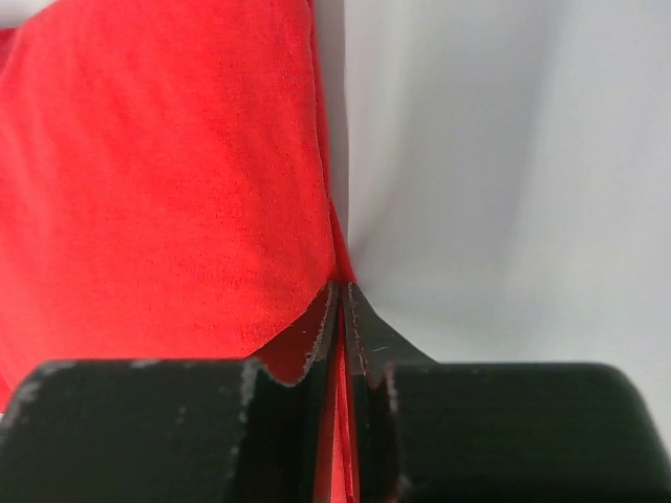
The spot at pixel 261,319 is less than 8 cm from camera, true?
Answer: No.
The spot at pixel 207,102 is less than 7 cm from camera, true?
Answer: No.
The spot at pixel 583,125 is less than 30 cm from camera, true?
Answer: Yes.
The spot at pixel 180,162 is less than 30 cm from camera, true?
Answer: Yes.
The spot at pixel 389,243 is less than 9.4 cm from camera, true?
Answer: No.
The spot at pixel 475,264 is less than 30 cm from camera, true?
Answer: Yes.
